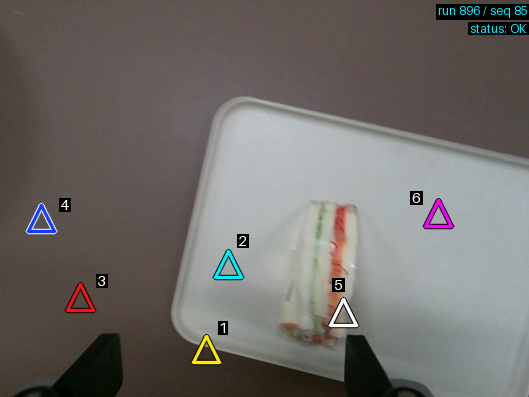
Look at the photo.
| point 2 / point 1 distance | 3.9 inches |
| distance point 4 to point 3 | 3.9 inches |
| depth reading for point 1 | 16.0 inches |
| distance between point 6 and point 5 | 5.7 inches |
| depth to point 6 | 15.3 inches |
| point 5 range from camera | 14.0 inches |
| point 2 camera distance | 15.9 inches |
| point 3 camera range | 16.5 inches |
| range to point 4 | 16.6 inches |
